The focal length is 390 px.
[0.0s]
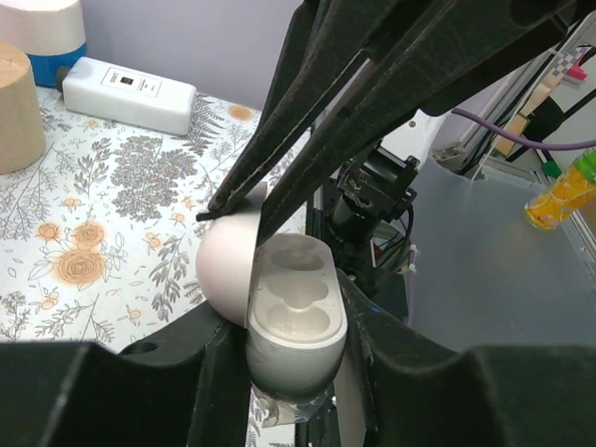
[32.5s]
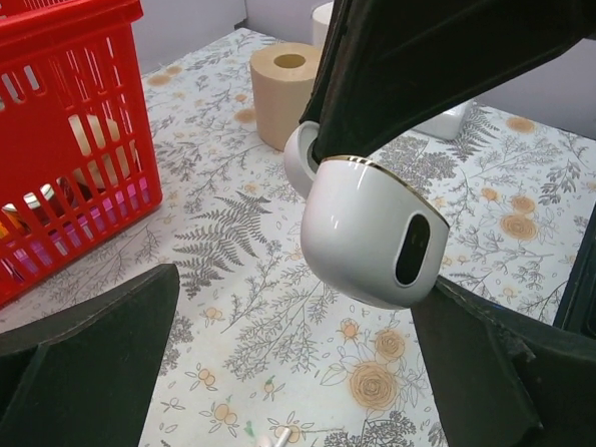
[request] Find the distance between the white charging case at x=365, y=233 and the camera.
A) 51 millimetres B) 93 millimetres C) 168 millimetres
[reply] B
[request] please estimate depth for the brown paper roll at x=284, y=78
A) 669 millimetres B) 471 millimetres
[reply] B
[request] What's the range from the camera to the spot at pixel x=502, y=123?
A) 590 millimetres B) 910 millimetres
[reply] A
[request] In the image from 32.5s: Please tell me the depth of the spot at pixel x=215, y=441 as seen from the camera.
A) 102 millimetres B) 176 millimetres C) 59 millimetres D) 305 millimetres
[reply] D
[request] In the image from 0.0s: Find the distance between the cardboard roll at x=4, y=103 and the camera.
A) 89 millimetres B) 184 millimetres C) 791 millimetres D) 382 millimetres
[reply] D
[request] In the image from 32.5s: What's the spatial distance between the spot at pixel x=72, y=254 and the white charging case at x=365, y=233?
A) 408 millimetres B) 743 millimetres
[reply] A
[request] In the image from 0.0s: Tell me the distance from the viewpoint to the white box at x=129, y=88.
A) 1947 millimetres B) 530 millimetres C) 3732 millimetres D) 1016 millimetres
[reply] B
